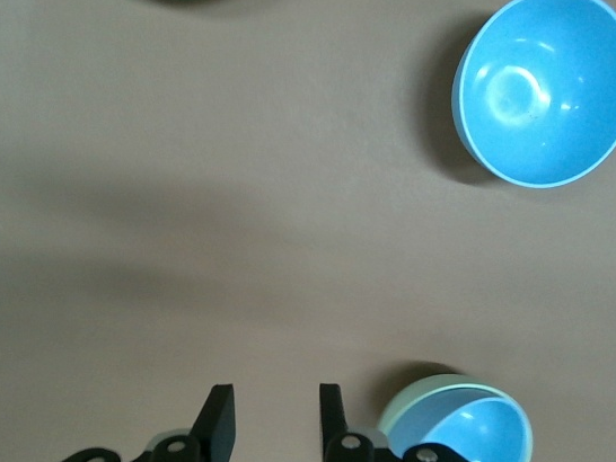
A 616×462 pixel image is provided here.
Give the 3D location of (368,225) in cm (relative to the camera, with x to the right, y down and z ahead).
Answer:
(5.0, -0.4, 36.5)

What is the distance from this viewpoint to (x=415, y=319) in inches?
15.16

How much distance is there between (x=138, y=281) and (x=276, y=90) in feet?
0.62

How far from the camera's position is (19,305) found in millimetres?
346

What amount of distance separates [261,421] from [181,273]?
0.505 ft

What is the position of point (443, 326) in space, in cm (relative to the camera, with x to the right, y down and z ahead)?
(12.2, 8.6, 38.9)

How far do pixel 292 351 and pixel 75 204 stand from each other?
213 mm

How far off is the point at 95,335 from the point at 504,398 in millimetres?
333

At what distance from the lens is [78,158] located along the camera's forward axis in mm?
331

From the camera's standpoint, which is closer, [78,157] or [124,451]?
[78,157]

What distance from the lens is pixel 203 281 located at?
358mm

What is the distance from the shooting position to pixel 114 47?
32.0cm

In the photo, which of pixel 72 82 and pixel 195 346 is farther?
pixel 195 346

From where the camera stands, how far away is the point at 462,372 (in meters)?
0.40

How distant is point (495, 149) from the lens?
346 millimetres

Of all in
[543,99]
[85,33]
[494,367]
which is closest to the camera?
[85,33]

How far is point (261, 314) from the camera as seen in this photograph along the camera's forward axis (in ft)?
1.21

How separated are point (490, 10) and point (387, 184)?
0.510ft

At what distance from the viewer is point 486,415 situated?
364mm

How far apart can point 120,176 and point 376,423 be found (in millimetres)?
310

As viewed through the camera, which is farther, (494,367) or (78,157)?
(494,367)

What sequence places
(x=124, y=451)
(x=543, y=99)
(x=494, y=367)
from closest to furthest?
1. (x=543, y=99)
2. (x=124, y=451)
3. (x=494, y=367)

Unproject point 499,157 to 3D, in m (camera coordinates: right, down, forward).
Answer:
(0.149, -0.057, 0.341)
